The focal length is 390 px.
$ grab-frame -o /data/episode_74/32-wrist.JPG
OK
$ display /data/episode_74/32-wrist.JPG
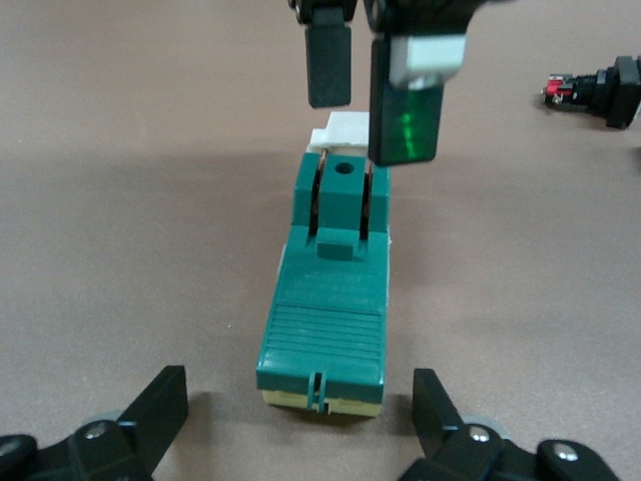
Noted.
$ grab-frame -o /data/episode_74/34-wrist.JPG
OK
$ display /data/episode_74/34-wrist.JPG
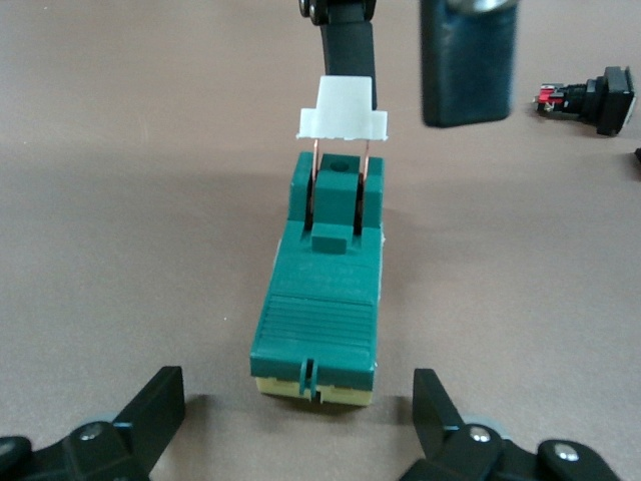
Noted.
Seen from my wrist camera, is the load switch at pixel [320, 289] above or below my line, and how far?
Up: 4.5 cm.

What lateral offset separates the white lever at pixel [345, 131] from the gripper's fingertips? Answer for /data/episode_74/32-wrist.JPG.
Right: 2.1 cm.

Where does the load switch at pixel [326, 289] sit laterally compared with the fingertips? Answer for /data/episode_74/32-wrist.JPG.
Right: 1.2 cm.

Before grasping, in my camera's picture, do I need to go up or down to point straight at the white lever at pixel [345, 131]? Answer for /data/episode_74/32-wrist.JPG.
Up.

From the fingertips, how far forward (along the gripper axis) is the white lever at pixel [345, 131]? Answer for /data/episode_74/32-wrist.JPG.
3.8 cm.

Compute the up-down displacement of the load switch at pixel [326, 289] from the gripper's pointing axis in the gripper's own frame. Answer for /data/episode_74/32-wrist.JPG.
Up: 4.6 cm.

